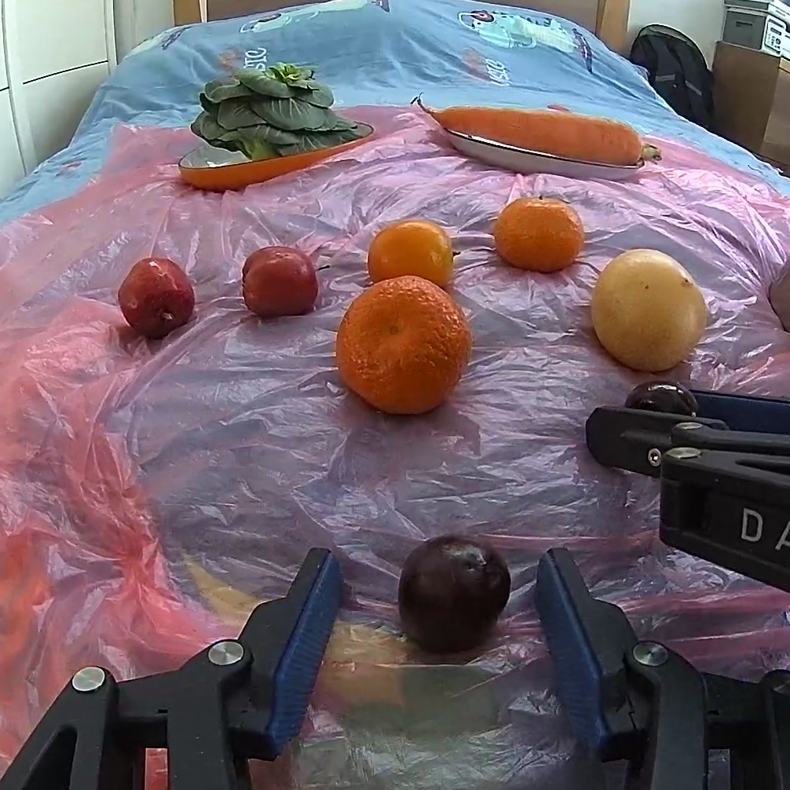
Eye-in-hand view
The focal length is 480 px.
will need to grip the round dark plum, how wide is it -> 26 mm.
